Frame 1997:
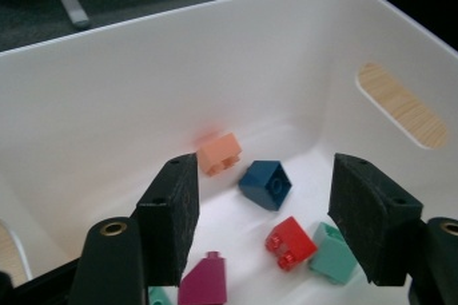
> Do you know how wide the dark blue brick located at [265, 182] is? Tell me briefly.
Measured across, the dark blue brick located at [265, 182] comes to 39 mm.
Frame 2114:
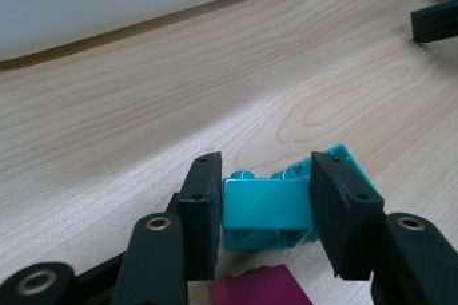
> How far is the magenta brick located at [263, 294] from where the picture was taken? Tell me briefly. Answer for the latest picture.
The magenta brick located at [263, 294] appears at a camera distance of 100 mm.
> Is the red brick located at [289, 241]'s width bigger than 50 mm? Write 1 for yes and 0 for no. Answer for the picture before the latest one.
0
